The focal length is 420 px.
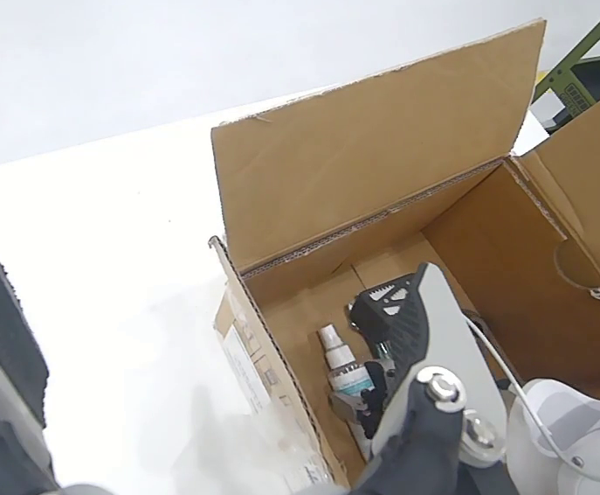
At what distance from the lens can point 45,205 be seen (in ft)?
1.475

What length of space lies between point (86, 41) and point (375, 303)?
146.1 centimetres

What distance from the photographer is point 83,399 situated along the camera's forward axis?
0.386 meters

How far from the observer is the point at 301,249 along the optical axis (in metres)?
0.351

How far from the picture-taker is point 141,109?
1.259 m

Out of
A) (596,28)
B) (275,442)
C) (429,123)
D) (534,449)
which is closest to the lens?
(534,449)

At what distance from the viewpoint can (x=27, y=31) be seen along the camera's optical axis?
1.260 m

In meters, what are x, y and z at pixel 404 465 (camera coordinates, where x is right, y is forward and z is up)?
(0.018, 0.076, -0.037)

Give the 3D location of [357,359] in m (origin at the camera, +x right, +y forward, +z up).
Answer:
(0.063, 0.485, -0.125)

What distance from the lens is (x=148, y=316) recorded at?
0.439 m

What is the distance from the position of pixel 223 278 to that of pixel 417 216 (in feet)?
0.725

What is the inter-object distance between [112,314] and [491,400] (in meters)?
0.412

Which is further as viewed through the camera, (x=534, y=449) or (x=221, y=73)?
(x=221, y=73)

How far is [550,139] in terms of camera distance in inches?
16.99

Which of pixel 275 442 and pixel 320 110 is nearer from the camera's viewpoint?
pixel 320 110

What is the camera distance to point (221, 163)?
0.850 feet

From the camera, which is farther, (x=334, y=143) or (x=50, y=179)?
(x=50, y=179)

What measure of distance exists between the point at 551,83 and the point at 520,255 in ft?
2.806

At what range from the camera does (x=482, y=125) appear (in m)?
0.394

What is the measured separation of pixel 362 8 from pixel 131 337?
1761 millimetres

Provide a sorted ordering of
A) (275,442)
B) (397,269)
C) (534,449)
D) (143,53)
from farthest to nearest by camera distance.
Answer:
(143,53)
(397,269)
(275,442)
(534,449)

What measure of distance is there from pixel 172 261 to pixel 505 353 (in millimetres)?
407

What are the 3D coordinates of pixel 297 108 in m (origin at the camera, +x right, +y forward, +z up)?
(-0.002, 0.267, 0.087)
